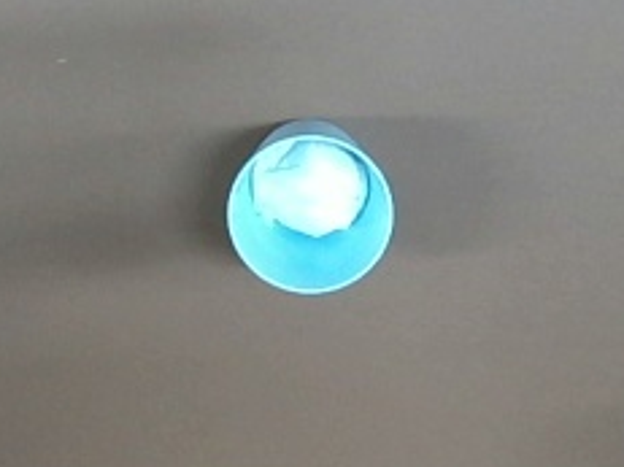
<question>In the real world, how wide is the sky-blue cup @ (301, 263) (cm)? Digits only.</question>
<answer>8.6</answer>
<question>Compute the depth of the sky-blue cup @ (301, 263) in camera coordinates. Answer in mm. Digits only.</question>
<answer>530</answer>
